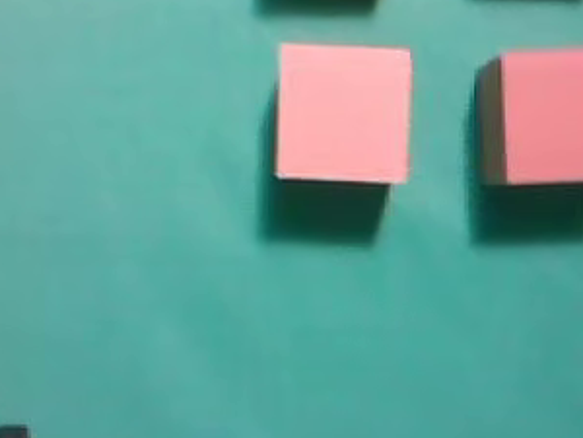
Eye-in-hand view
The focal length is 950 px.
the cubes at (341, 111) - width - 3.0 centimetres
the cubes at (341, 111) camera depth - 21.8 centimetres
